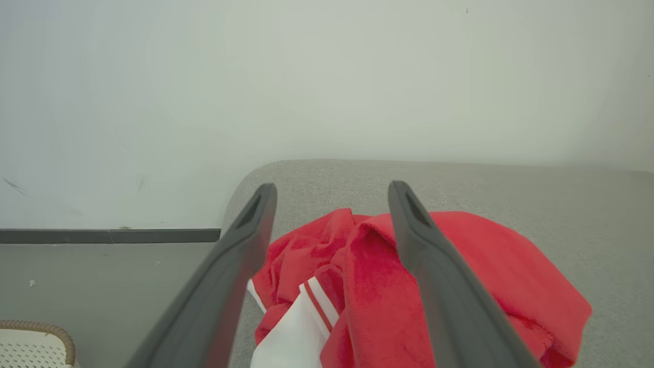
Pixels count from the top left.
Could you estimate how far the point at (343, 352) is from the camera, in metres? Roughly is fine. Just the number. 0.15
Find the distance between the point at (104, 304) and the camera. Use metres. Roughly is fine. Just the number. 0.54
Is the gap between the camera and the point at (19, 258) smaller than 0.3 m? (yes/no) no
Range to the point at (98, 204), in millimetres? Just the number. 587
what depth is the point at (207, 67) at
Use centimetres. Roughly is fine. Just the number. 45
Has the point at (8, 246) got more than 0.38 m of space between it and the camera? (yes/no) yes
